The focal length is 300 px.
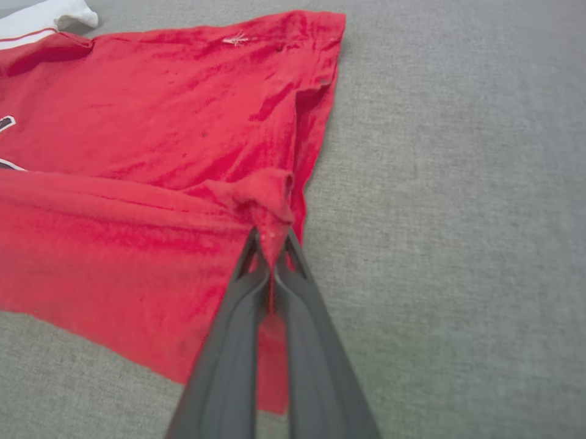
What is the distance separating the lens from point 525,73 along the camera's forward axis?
197 mm

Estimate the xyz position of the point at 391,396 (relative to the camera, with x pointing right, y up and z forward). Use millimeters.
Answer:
(39, -71, 122)

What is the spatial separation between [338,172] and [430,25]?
0.520 ft

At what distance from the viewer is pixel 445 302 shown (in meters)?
0.135

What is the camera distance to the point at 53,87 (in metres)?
0.214

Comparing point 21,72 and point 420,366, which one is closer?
point 420,366

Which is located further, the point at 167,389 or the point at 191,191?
the point at 191,191

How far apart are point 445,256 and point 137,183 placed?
0.160 metres

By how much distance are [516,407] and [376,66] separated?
20.1 cm

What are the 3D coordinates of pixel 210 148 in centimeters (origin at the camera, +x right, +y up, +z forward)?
(-4.9, 4.2, 17.2)

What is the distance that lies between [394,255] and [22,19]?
1.319 feet

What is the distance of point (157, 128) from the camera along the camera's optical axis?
0.185m

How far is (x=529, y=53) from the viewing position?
0.679 feet

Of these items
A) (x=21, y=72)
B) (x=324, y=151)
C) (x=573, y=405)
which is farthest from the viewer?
(x=21, y=72)

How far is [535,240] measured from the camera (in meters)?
0.146

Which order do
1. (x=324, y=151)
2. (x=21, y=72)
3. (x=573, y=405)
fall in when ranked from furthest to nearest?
(x=21, y=72) > (x=324, y=151) > (x=573, y=405)

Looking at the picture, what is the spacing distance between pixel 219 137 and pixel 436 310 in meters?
0.145

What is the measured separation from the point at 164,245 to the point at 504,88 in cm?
22.2

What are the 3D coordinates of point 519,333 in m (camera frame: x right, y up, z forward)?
(0.094, -0.048, 0.129)

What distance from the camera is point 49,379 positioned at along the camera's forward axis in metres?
0.130

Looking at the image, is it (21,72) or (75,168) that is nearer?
(75,168)

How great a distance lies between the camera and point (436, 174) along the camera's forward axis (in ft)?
0.535

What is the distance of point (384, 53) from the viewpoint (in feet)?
0.697
